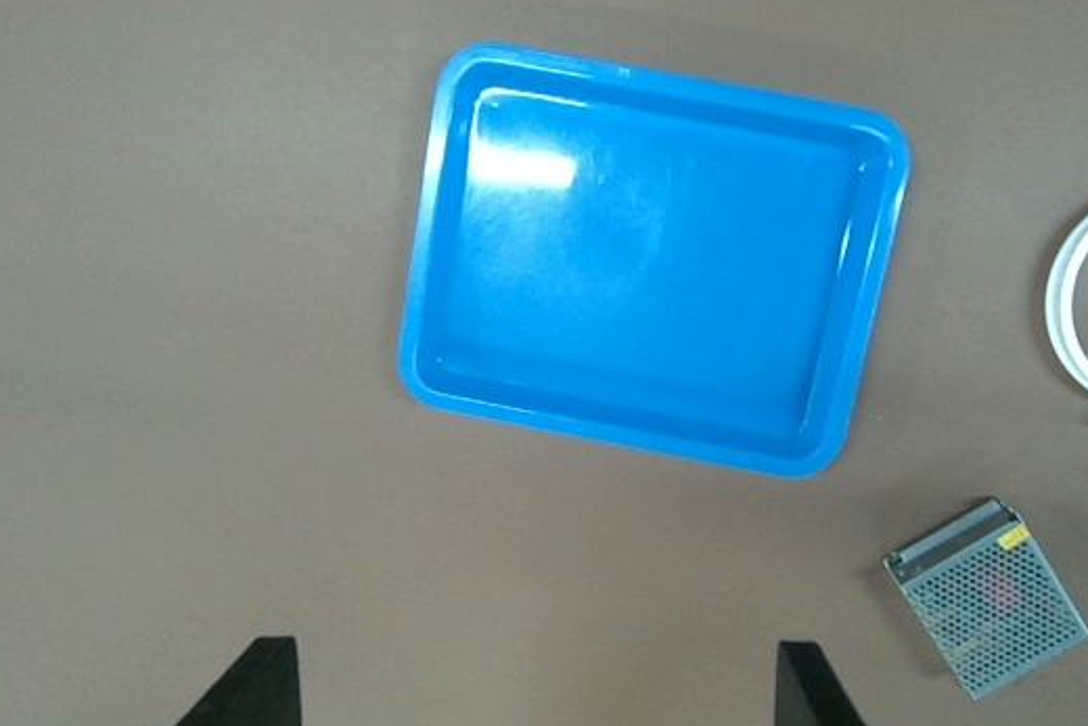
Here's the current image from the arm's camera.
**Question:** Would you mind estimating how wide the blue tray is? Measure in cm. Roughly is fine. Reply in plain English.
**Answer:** Edge to edge, the blue tray spans 33 cm.

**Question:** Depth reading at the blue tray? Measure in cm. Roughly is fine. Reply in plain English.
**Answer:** The distance between the camera and the blue tray comes out to 61 cm.

